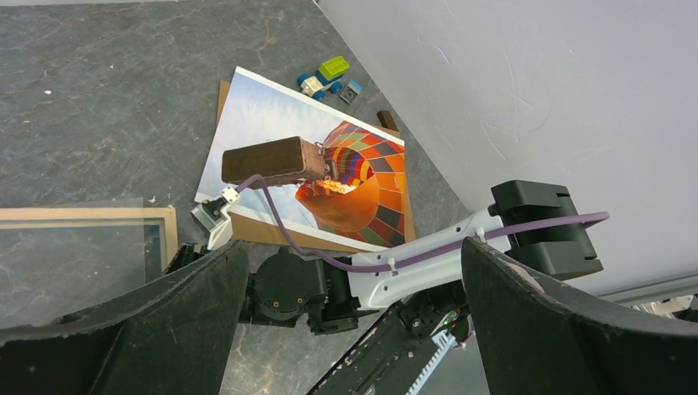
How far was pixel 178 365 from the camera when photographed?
9.0 centimetres

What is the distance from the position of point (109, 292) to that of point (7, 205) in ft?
0.500

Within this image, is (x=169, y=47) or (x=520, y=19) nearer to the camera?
(x=169, y=47)

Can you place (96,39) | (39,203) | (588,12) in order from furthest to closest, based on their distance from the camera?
(588,12) > (96,39) > (39,203)

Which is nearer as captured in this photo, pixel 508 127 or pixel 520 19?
pixel 520 19

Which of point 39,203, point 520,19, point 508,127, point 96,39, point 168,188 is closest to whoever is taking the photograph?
point 39,203

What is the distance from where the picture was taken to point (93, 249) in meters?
0.462

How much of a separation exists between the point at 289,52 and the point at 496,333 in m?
0.802

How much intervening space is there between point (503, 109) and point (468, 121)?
0.289 ft

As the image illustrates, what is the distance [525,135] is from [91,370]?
2.778ft

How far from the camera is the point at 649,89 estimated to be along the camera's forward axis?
612 mm

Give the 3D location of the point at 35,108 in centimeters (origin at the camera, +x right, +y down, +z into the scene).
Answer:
(-41.9, -11.9, 49.6)

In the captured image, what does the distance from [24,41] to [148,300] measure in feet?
2.133

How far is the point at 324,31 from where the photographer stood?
0.906m

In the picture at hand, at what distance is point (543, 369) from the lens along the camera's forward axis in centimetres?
8.1

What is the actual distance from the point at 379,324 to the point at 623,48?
2.078 ft

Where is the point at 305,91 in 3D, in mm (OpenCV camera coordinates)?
(-89, -218, 756)

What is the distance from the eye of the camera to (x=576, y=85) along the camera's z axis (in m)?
0.681

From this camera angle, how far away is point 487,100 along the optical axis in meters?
0.801

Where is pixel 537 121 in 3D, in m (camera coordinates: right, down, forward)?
(0.392, -0.158, 0.752)

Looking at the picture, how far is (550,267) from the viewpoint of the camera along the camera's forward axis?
1.018ft

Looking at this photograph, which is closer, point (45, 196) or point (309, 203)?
point (45, 196)

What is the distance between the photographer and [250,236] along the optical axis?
57.1 cm
